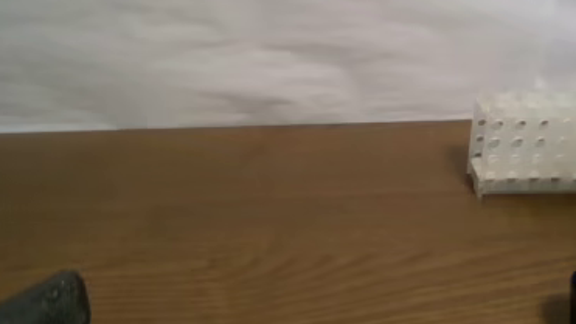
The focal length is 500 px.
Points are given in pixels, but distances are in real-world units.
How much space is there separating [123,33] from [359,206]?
1.170ft

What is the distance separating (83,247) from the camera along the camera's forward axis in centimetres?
47.2

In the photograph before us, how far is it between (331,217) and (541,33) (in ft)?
1.19

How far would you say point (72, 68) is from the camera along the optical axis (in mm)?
644

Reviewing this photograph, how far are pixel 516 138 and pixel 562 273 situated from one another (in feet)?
0.43

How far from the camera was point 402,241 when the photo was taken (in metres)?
0.45

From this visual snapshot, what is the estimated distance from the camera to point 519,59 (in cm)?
60.9

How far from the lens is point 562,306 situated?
0.37m

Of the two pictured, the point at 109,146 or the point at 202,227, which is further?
the point at 109,146

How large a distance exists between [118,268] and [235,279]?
102 mm

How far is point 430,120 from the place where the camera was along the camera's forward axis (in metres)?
0.66

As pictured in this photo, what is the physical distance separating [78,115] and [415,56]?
443 millimetres

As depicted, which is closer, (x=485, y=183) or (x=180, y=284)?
(x=180, y=284)

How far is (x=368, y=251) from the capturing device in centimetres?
44.0

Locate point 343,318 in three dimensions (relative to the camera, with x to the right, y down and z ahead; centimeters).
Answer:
(4.2, 11.4, 37.8)

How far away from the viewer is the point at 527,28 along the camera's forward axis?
1.934 feet

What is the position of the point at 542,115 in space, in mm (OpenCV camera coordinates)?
(240, -43, 452)

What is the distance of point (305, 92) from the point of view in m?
0.65

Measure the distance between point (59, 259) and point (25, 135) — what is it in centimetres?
29.0

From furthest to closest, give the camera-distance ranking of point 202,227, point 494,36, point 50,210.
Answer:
point 494,36, point 50,210, point 202,227

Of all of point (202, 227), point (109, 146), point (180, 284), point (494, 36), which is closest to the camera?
point (180, 284)

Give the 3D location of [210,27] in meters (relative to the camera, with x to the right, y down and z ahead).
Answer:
(-0.093, -0.164, 0.607)

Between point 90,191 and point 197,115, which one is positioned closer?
point 90,191
